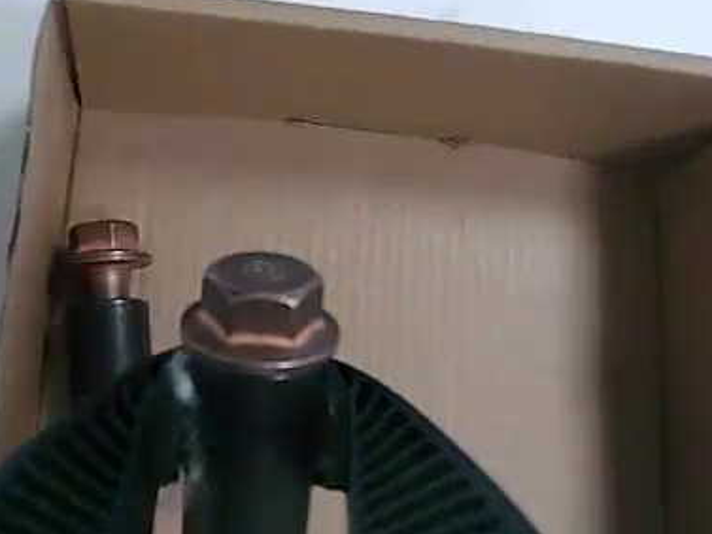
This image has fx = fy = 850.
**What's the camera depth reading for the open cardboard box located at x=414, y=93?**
~7.5 in

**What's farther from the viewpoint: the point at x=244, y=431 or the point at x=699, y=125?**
the point at x=699, y=125

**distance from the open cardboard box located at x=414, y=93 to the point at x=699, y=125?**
~2.6 in

